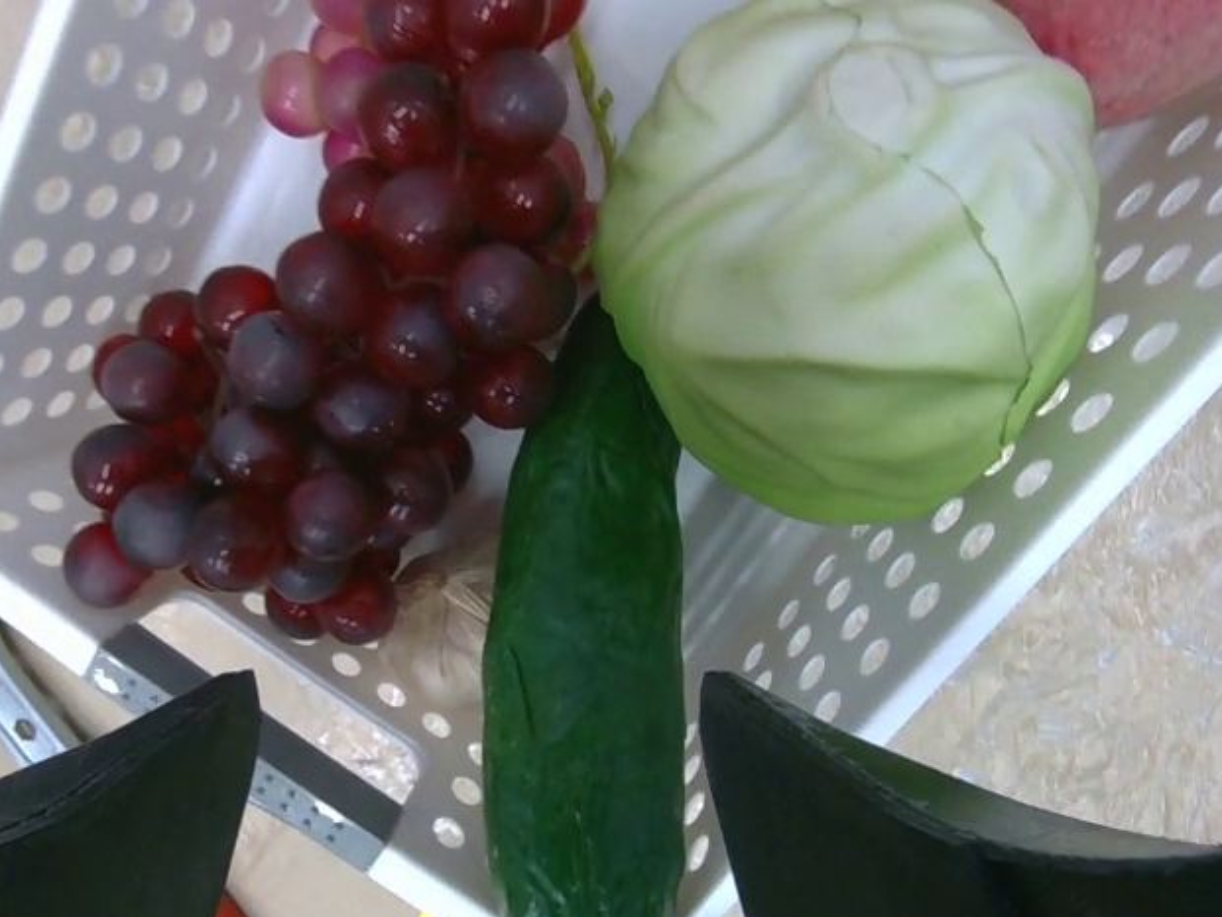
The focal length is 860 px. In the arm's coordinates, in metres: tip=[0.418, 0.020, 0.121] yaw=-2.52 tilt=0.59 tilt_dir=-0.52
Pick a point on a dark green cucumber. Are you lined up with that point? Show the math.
Dark green cucumber: at (583, 650)
Where the gripper would land: (522, 616)
Gap right in the image ≈ 0.014 m
Gap up in the image ≈ -0.005 m
Image right, in the arm's axes = (cos(yaw), sin(yaw)) = (cos(-2.52), sin(-2.52)) = (-0.813, -0.582)
Image up, in the arm's axes = (-sin(yaw), cos(yaw)) = (0.582, -0.813)
Move = gap right · image right + gap up · image up = 0.014 · (-0.813, -0.582) + (-0.005) · (0.582, -0.813) = (-0.014, -0.004) m
Goal = tip + move = (0.418, 0.020) + (-0.014, -0.004) = (0.404, 0.016) m
Length of the move = √((-0.014)² + (-0.004)²) = 0.015 m
Lined up (within 0.02 m)? 0.015 < 0.02, so yes
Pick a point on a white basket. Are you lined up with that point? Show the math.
White basket: at (30, 256)
Where the gripper would land: (522, 616)
Gap right in the image ≈ -0.110 m
Gap up in the image ≈ 0.076 m
Image right, in the arm's axes = (cos(yaw), sin(yaw)) = (cos(-2.52), sin(-2.52)) = (-0.813, -0.582)
Image up, in the arm's axes = (-sin(yaw), cos(yaw)) = (0.582, -0.813)
Move = gap right · image right + gap up · image up = -0.110 · (-0.813, -0.582) + 0.076 · (0.582, -0.813) = (0.134, 0.002) m
Goal = tip + move = (0.418, 0.020) + (0.134, 0.002) = (0.552, 0.022) m
Length of the move = √(0.134² + 0.002²) = 0.134 m
Lined up (within 0.02 m)? 0.134 ≥ 0.02, so no
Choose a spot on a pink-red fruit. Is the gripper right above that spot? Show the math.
Pink-red fruit: at (1154, 40)
Where the gripper would land: (522, 616)
Gap right in the image ≈ 0.108 m
Gap up in the image ≈ 0.110 m
Image right, in the arm's axes = (cos(yaw), sin(yaw)) = (cos(-2.52), sin(-2.52)) = (-0.813, -0.582)
Image up, in the arm's axes = (-sin(yaw), cos(yaw)) = (0.582, -0.813)
Move = gap right · image right + gap up · image up = 0.108 · (-0.813, -0.582) + 0.110 · (0.582, -0.813) = (-0.024, -0.152) m
Goal = tip + move = (0.418, 0.020) + (-0.024, -0.152) = (0.394, -0.132) m
Length of the move = √((-0.024)² + (-0.152)²) = 0.154 m
Lined up (within 0.02 m)? 0.154 ≥ 0.02, so no
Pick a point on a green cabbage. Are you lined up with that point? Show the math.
Green cabbage: at (858, 256)
Where the gripper would land: (522, 616)
Gap right in the image ≈ 0.058 m
Gap up in the image ≈ 0.072 m
Image right, in the arm's axes = (cos(yaw), sin(yaw)) = (cos(-2.52), sin(-2.52)) = (-0.813, -0.582)
Image up, in the arm's axes = (-sin(yaw), cos(yaw)) = (0.582, -0.813)
Move = gap right · image right + gap up · image up = 0.058 · (-0.813, -0.582) + 0.072 · (0.582, -0.813) = (-0.005, -0.092) m
Goal = tip + move = (0.418, 0.020) + (-0.005, -0.092) = (0.413, -0.072) m
Length of the move = √((-0.005)² + (-0.092)²) = 0.092 m
Lined up (within 0.02 m)? 0.092 ≥ 0.02, so no
